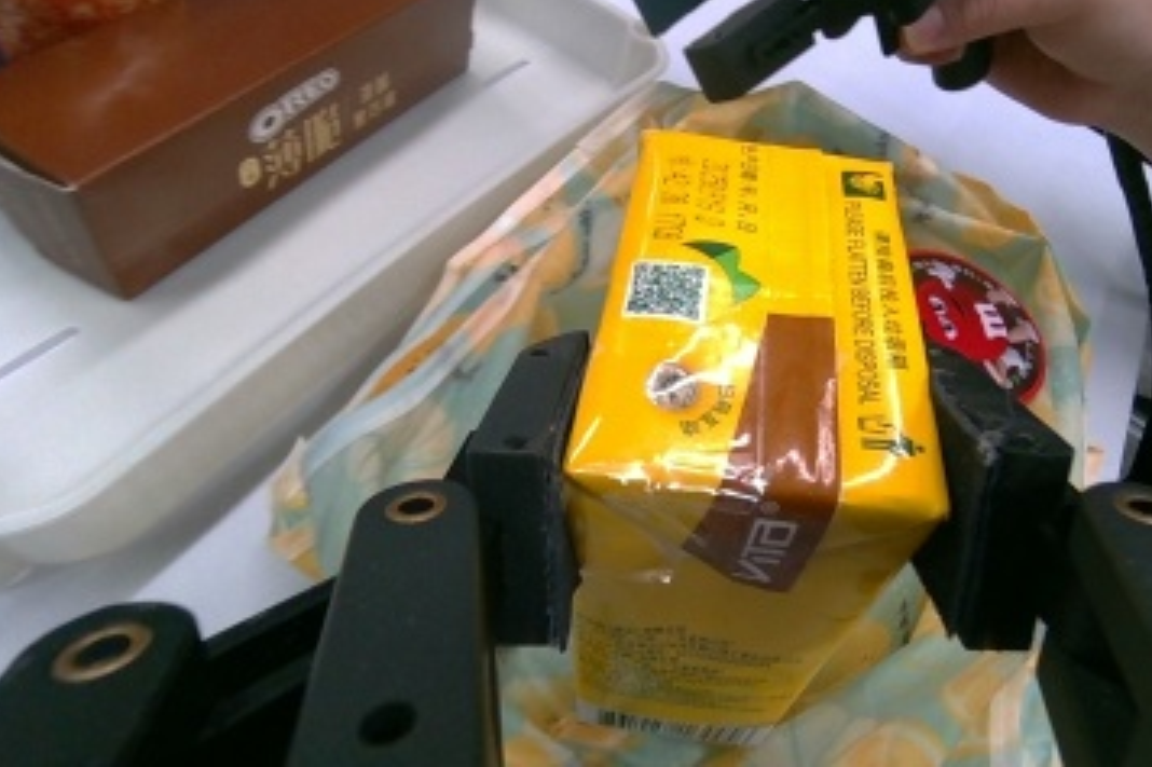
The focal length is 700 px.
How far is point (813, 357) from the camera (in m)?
0.090
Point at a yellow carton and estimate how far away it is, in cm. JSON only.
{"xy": [755, 477], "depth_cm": 7.9}
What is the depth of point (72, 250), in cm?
21.7
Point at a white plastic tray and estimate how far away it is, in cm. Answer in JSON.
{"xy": [150, 396], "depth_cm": 22.0}
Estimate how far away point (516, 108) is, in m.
0.337
